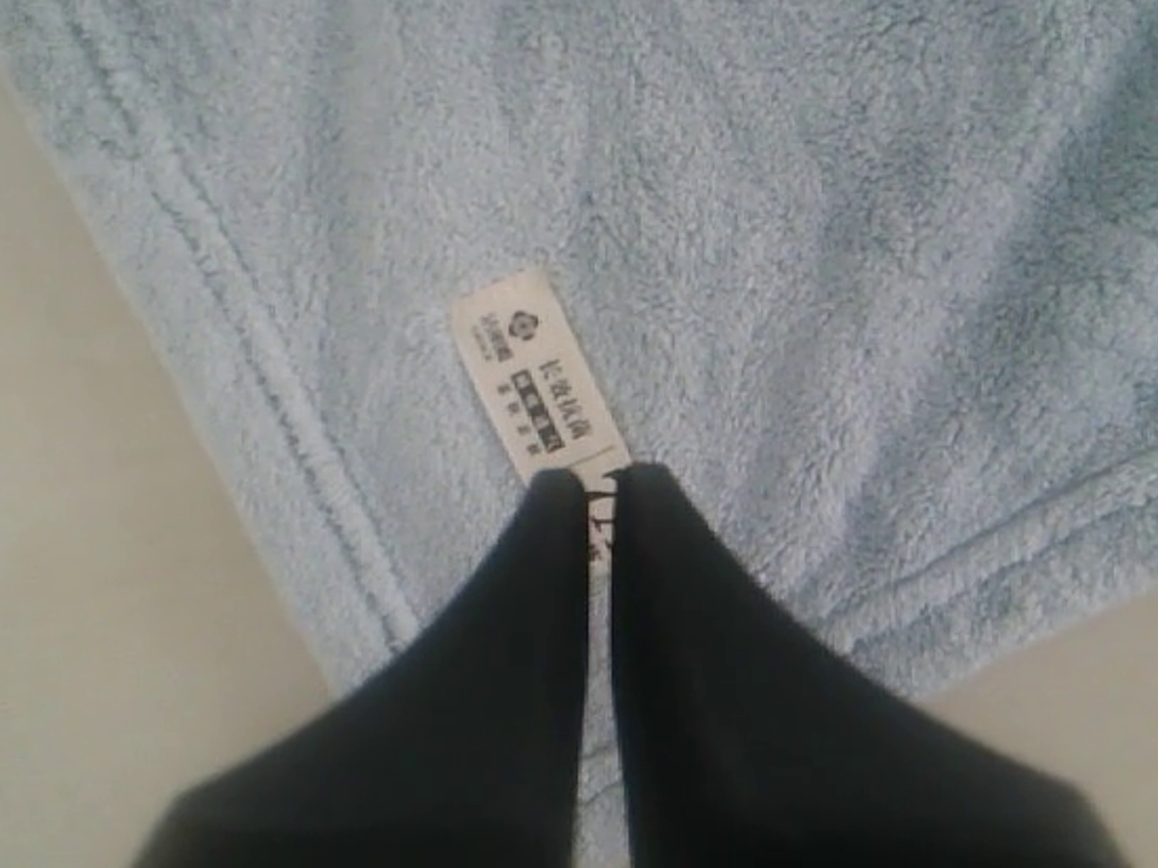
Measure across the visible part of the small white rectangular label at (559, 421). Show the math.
Physical span ≈ 2.0 cm
Edges: (505, 447), (602, 401)
Span in the image = √((602 - 505)² + (447 - 401)²) = 107 px
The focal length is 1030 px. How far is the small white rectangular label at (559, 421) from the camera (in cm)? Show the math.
Depth = focal length · physical span / span in the image = 1030 · 2.0 / 107 = 19.3 cm
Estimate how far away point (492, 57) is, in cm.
18.5
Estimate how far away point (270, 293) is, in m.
0.19
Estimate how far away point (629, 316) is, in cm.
18.9
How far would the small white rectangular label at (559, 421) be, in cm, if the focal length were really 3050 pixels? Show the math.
Depth = focal length · physical span / span in the image = 3050 · 2.0 / 107 = 57.0 cm
